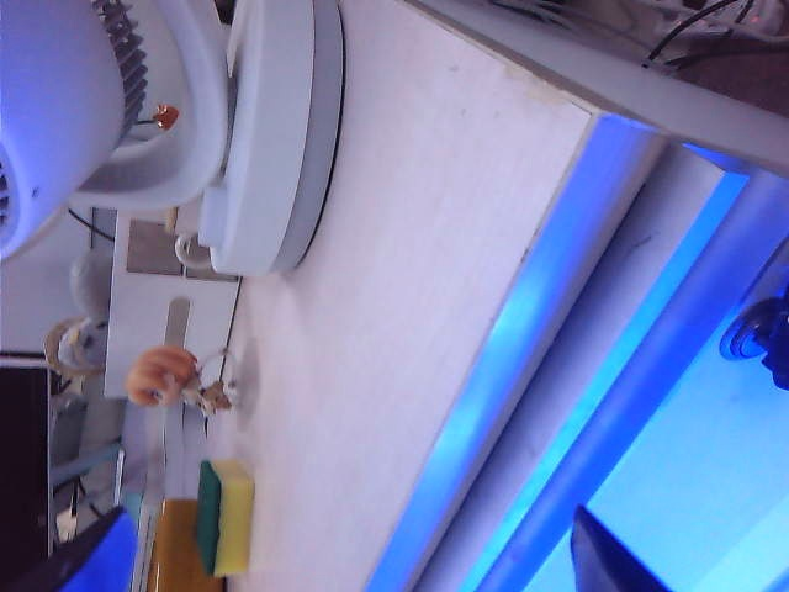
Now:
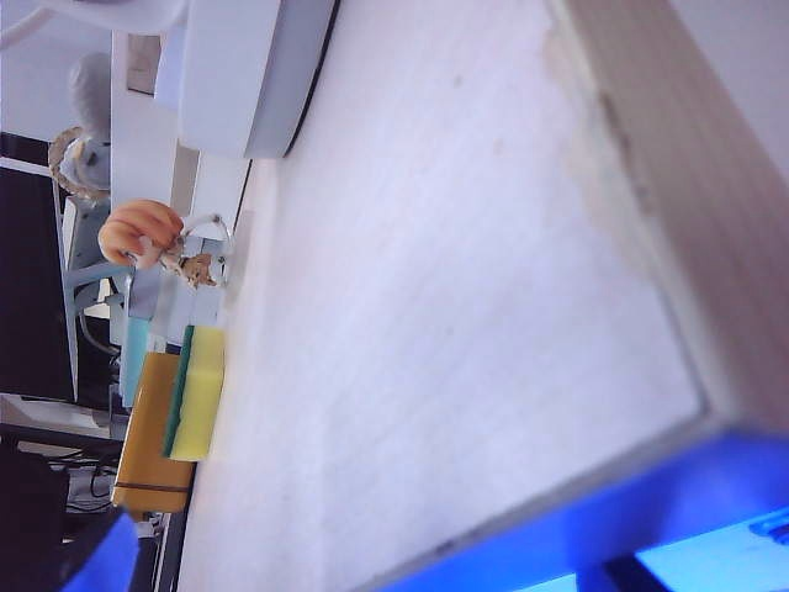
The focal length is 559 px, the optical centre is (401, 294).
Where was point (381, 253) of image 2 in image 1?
[433, 215]
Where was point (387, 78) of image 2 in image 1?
[405, 147]
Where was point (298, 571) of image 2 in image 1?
[424, 418]
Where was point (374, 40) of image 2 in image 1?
[384, 140]
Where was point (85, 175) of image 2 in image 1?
[83, 357]
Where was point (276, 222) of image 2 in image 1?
[303, 307]
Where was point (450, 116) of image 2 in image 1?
[460, 130]
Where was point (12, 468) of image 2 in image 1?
out of view
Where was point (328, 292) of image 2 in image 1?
[392, 275]
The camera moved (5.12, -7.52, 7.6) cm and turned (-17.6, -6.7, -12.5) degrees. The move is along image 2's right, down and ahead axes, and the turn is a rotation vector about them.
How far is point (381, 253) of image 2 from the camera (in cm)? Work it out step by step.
Same point in image 1: (433, 215)
Lens distortion: small
Corrected for the turn = (433, 215) rotated by (17.6, 6.7, 12.5) degrees = (544, 42)
Shift in y = 42 − 253 = -211 px
Pixels from centre = 42 − 294 = -252 px
Depth = (focal length × move down − pixels from centre × move ahead) ÷ shift = (559 × (-7.52) − (-252) × 7.6) ÷ (-211) = (-4203.68 − (-1915.2)) ÷ (-211) = -2288.48 ÷ (-211) = 10.8 cm
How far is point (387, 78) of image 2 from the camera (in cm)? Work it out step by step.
Same point in image 1: (405, 147)
Lens distortion: small
Corrected for the turn = (405, 147) rotated by (17.6, 6.7, 12.5) degrees = (534, -49)
Shift in x = 534 − 387 = 147 px
Pixels from centre = 534 − 401 = 133 px
Depth = (focal length × move right − pixels from centre × move ahead) ÷ shift = (559 × 5.12 − 133 × 7.6) ÷ 147 = (2862.08 − 1010.8) ÷ 147 = 1851.28 ÷ 147 = 12.6 cm
